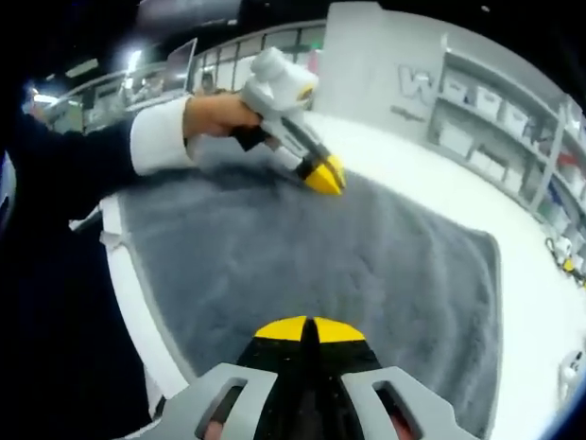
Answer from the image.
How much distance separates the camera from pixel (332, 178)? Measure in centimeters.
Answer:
24.7
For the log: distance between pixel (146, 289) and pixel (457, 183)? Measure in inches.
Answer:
28.0
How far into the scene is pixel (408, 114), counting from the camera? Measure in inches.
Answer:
79.6
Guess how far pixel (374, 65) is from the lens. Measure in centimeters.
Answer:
190.4
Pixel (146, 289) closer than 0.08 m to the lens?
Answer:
Nope.
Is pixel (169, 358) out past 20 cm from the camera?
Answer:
Nope.
